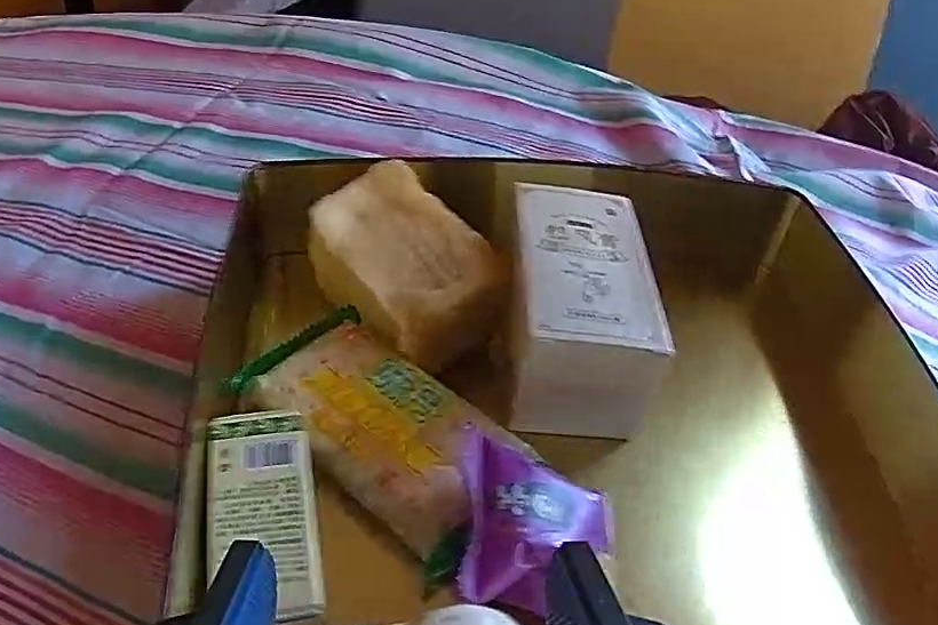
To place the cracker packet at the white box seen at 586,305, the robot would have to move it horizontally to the right in the image.
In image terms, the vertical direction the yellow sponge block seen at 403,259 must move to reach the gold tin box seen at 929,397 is down.
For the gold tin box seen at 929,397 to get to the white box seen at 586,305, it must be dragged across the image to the left.
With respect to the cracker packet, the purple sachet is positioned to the right in the frame.
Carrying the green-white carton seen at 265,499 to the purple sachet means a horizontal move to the right in the frame.
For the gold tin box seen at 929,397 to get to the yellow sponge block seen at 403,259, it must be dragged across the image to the left.
